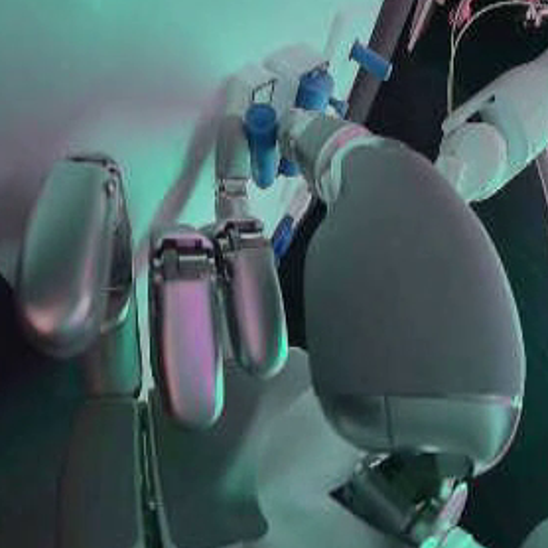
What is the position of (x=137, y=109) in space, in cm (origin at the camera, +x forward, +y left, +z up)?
(7.6, 4.8, 4.3)

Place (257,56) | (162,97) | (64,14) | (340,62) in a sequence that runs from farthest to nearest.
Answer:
(340,62) → (257,56) → (162,97) → (64,14)

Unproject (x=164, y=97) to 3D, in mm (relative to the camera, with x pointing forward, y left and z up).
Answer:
(82, 41, 50)

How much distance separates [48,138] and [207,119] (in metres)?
0.070

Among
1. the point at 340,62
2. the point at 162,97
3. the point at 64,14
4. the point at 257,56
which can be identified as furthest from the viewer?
the point at 340,62

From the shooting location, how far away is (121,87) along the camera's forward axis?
0.066 m

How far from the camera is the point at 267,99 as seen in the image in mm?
117

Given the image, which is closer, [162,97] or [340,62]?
[162,97]

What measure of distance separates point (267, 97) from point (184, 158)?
0.047 m

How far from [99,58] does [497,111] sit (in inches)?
16.87

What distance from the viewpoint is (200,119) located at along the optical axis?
10.5cm

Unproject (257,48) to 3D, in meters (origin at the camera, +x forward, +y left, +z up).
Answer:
(0.107, 0.009, 0.086)

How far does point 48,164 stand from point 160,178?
0.051 meters

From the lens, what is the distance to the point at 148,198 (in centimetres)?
10.6

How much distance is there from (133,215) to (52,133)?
49mm

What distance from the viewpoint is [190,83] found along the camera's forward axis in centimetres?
8.8

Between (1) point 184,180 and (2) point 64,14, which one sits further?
(1) point 184,180

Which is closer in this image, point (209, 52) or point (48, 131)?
point (48, 131)

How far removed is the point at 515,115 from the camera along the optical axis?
0.238 metres

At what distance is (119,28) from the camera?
2.09 inches

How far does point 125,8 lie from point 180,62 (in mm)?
29

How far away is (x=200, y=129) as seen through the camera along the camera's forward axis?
10.9cm

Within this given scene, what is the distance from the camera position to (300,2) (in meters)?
0.110
